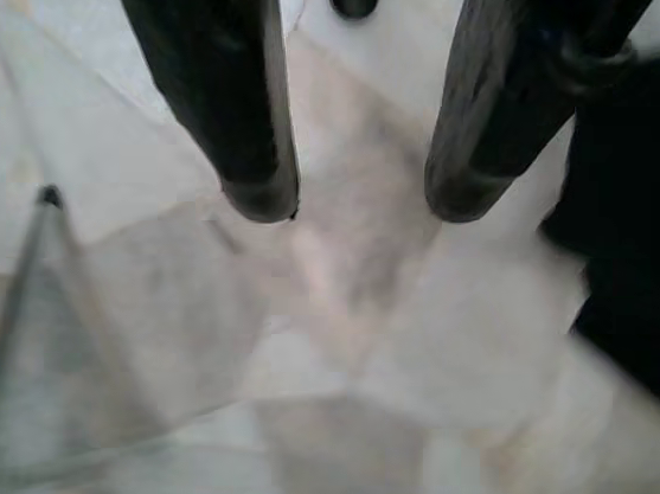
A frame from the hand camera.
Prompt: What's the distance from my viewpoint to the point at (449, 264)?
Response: roughly 70.5 centimetres

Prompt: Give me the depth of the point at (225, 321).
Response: roughly 72.6 centimetres

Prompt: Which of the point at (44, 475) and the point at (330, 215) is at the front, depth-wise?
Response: the point at (330, 215)

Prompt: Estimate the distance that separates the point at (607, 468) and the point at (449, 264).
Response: roughly 51.9 centimetres

